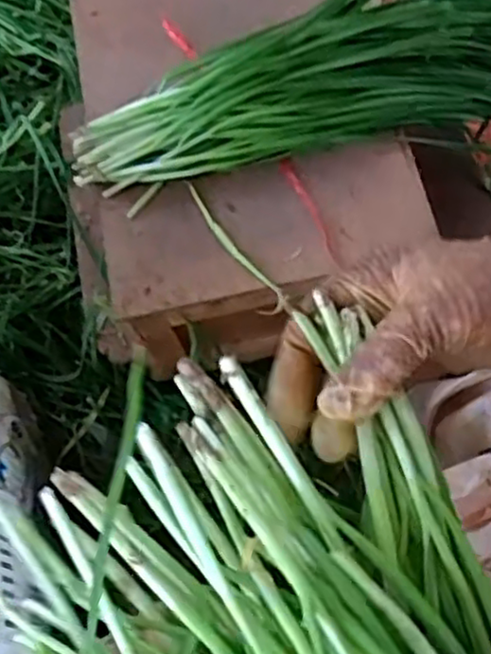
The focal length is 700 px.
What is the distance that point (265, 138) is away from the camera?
57.3 centimetres

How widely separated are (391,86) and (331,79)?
0.175 ft

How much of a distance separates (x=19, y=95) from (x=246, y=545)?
0.713 metres

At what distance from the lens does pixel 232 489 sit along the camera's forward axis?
0.815 ft

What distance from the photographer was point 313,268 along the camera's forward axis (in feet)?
1.795

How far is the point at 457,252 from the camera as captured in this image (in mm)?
273

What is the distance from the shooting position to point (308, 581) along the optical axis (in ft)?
0.735

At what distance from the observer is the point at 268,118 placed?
0.573m

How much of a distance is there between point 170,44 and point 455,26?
0.827 ft

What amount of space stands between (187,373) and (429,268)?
0.347 ft

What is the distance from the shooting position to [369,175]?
57.6 centimetres

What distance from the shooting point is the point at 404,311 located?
26.1cm

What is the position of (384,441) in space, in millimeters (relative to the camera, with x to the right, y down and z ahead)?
(55, 45, 265)

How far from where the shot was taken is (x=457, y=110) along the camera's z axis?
608 millimetres

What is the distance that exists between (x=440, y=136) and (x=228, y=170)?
0.185 m

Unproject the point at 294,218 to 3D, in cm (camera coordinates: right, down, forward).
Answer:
(4.3, -8.7, 57.0)

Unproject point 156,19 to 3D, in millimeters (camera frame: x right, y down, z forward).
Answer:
(-73, -271, 658)
